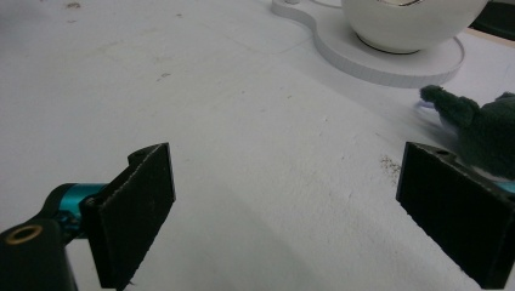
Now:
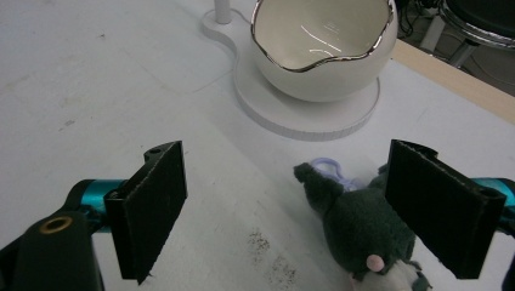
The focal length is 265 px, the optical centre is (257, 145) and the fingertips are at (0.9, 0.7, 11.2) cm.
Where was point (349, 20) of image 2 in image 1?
out of view
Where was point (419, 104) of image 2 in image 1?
[502, 62]
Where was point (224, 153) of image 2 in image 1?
[327, 97]
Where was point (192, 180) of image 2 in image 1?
[303, 117]
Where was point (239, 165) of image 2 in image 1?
[346, 106]
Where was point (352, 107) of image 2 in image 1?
[442, 59]
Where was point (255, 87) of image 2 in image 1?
[342, 45]
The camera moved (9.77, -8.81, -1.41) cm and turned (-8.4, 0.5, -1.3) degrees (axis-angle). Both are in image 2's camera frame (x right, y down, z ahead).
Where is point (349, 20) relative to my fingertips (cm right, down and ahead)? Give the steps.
In image 1: out of view, so can't triangulate
Depth by eye ≈ 27.4 cm
Right of the camera ≈ 9.6 cm
Down from the camera ≈ -13.1 cm
Offset = (right, down, depth) − fingertips = (9.6, -13.1, 27.4) − (0.9, 0.7, 11.2) = (8.7, -13.8, 16.2) cm
Between the fingers? no
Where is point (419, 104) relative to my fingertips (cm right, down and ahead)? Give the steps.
In image 1: (502, 62)
Lens distortion: small
Without the rotation = (502, 62) rotated by (8.4, -0.5, 1.3) degrees = (514, 24)
Shift in x = 514 − 419 = 95 px
Pixels from centre = 514 − 257 = 257 px
Depth = (focal length × move right − pixels from centre × move ahead) / shift = (265 × 9.77 − 257 × (-1.41)) / 95 = (2589.05 − (-362.37)) / 95 = 2951.42 / 95 = 31.1 cm
Right of the camera ≈ 19.3 cm
Down from the camera ≈ -4.8 cm
Offset = (right, down, depth) − fingertips = (19.3, -4.8, 31.1) − (0.9, 0.7, 11.2) = (18.4, -5.5, 19.9) cm
Between the fingers? no
